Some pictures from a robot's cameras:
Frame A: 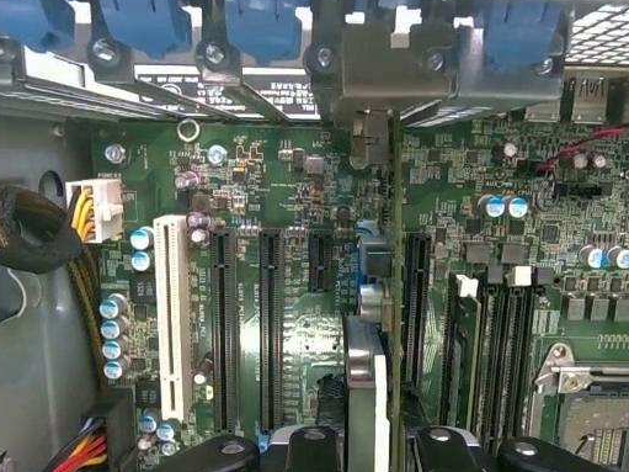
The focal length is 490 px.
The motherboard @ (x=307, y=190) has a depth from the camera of 203 mm.
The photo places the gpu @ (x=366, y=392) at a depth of 123 mm.
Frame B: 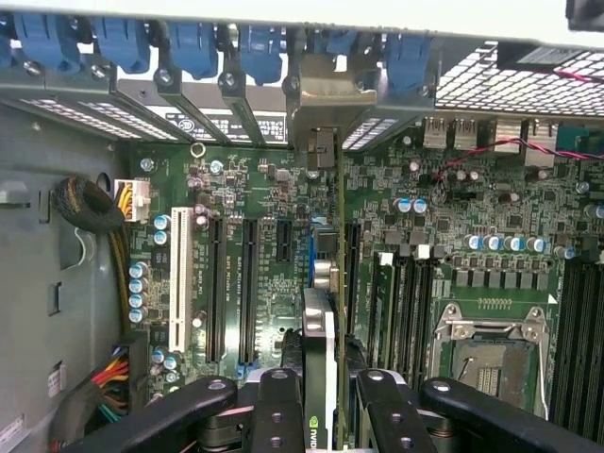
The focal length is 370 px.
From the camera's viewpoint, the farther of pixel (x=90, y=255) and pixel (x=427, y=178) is pixel (x=427, y=178).
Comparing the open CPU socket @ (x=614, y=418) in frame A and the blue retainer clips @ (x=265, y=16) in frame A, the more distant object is the open CPU socket.
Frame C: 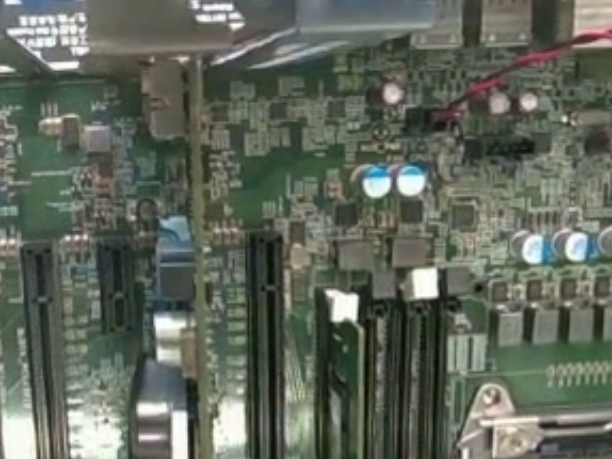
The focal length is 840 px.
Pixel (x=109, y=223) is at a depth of 225 mm.
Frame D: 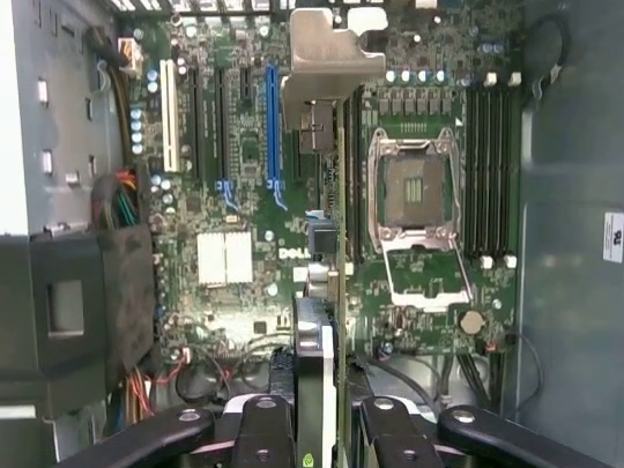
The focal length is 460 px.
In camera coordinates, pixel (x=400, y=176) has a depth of 379 mm.
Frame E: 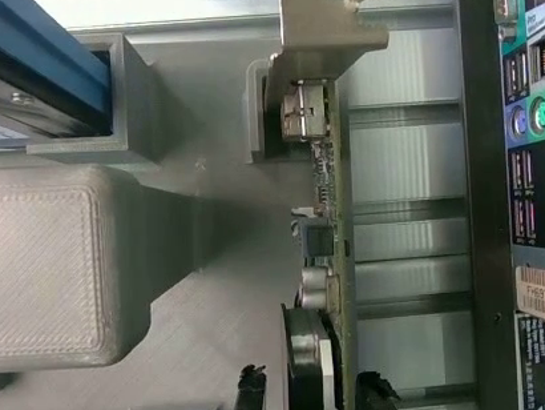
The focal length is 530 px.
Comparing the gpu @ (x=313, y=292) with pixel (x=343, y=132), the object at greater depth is pixel (x=343, y=132).
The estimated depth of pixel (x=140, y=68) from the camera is 189 mm.
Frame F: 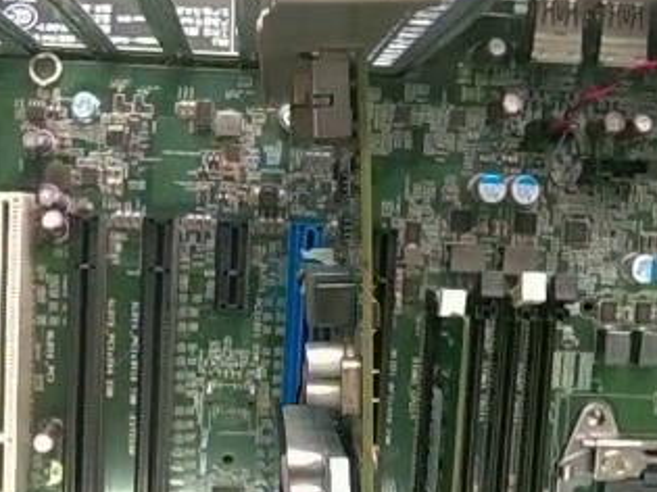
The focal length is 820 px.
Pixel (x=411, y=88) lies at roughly 236 mm from the camera.
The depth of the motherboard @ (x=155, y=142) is 230 mm.
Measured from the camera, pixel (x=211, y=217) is 232 mm away.
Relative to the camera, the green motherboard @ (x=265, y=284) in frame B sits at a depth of 231 mm.
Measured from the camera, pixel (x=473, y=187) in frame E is 200 mm away.
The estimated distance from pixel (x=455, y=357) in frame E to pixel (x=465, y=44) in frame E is 127 mm.
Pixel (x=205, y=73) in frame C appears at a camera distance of 226 mm.
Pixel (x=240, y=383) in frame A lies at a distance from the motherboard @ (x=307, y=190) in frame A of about 91 mm.
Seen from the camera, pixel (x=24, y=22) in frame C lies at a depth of 117 mm.
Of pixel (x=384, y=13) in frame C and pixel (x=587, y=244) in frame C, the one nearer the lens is pixel (x=384, y=13) in frame C.
